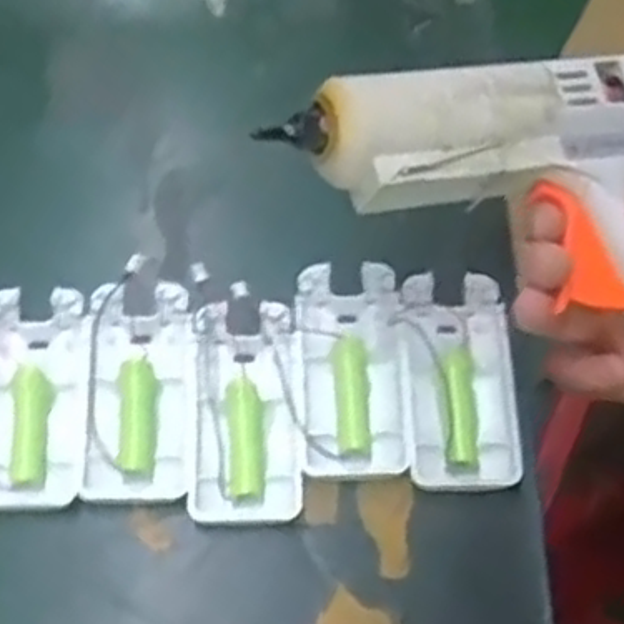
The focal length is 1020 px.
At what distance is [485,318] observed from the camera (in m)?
0.45

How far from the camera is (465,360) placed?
43.9 centimetres

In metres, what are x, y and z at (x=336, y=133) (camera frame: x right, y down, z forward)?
(0.009, -0.065, 0.376)

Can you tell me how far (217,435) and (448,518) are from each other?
101 mm

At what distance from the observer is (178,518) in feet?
1.35

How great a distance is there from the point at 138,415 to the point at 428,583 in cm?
13.7

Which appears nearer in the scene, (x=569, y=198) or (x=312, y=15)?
(x=569, y=198)

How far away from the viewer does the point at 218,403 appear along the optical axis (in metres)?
0.43

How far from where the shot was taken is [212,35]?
0.52 m

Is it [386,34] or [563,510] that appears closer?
[386,34]

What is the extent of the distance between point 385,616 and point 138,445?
4.79 inches

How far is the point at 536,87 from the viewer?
39.6cm

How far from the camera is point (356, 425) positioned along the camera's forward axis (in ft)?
1.39

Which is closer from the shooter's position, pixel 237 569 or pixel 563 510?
pixel 237 569

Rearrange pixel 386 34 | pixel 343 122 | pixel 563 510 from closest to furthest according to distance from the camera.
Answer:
pixel 343 122, pixel 386 34, pixel 563 510

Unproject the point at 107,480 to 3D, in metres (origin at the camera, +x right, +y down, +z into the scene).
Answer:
(-0.084, 0.069, 0.410)

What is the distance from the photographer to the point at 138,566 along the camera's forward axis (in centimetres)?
40.7

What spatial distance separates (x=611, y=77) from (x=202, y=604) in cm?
27.1

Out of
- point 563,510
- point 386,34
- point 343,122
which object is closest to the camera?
point 343,122

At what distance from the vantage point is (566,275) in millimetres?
395

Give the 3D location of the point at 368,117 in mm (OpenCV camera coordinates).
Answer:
(20, -71, 376)

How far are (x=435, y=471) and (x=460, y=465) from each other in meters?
0.01

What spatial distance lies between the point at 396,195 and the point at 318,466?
11.6 centimetres
